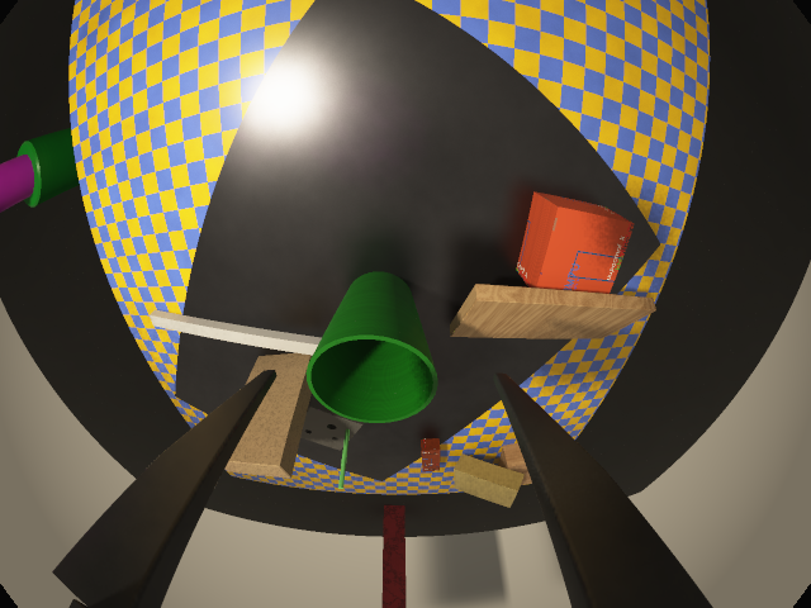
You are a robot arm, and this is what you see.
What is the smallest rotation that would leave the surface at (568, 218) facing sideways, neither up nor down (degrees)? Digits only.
90
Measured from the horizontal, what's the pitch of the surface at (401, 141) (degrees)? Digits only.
0
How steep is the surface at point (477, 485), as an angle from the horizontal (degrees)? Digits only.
31
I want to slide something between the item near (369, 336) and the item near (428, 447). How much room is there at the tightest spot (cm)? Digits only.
20
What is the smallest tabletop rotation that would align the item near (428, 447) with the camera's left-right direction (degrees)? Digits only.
86
